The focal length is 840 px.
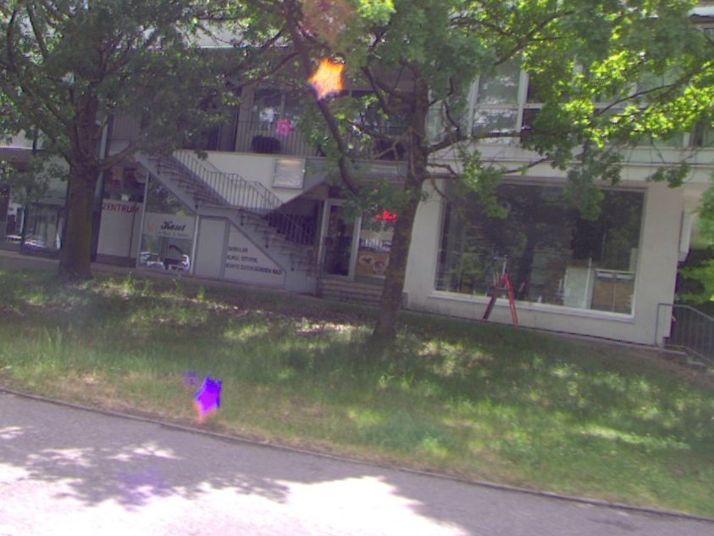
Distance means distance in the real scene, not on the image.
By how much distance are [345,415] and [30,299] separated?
8106 millimetres

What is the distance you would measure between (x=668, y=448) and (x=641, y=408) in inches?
103

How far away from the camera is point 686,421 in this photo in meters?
11.1

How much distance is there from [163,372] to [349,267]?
2006cm

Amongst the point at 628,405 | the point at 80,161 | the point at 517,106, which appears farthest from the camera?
the point at 517,106

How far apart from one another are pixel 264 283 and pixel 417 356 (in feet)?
33.8

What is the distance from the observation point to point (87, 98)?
15.8 metres

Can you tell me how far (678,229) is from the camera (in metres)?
19.5

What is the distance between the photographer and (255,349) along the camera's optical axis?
461 inches

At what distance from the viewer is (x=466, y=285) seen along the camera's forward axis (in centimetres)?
2510

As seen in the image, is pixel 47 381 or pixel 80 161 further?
pixel 80 161

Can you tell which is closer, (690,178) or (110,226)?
(690,178)

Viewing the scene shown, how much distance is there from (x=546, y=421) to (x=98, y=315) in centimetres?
725

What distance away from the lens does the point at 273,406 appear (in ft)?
26.2

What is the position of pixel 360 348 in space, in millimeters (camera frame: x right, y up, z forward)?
(14, -1195, 13192)

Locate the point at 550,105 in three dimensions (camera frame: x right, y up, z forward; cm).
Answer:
(354, 291, 1625)

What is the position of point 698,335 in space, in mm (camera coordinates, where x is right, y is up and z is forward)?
(12657, -2433, 33844)

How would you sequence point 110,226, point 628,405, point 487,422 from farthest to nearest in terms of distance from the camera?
point 110,226 > point 628,405 > point 487,422

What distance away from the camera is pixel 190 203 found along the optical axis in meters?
23.5

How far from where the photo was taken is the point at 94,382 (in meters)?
7.84

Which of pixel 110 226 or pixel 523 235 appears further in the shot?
pixel 523 235

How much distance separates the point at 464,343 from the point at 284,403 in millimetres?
7343

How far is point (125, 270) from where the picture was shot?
75.9ft
